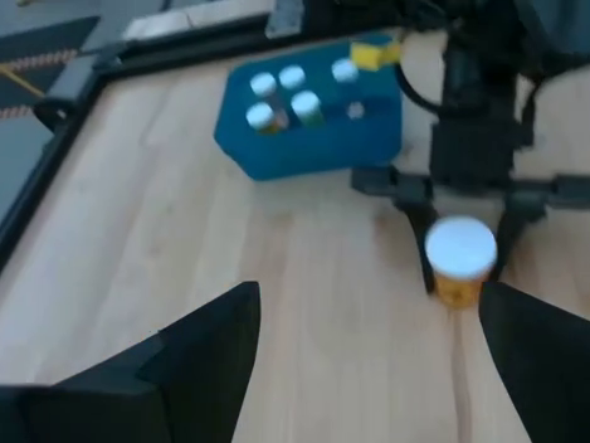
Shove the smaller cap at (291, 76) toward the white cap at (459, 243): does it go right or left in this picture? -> Right
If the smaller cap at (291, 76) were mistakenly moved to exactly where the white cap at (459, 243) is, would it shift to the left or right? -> Right
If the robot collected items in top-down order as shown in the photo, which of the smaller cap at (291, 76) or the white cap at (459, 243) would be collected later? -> The white cap
